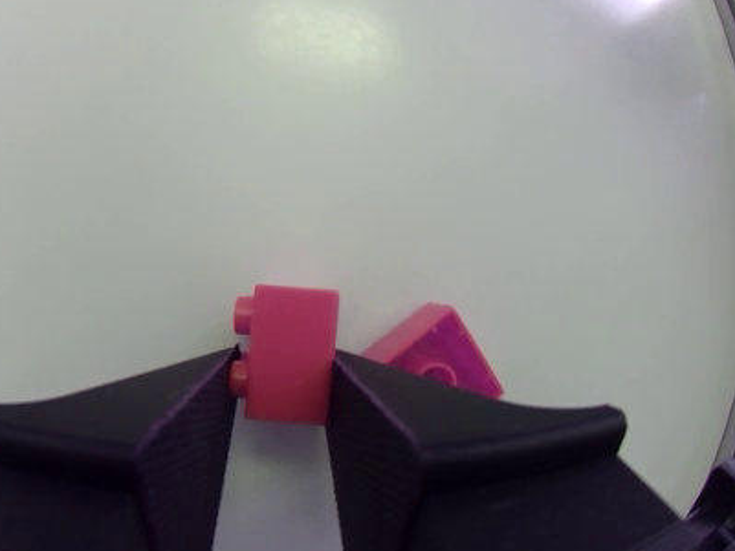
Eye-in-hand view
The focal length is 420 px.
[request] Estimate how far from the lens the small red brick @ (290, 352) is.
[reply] Looks like 105 mm.
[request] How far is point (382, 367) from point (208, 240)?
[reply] The distance is about 63 mm.
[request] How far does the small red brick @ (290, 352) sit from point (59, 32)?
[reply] Straight line: 144 mm.
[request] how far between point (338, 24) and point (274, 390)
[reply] approx 121 mm
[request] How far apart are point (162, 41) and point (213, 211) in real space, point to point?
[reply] 65 mm or so.
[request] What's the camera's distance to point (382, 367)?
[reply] Roughly 99 mm.
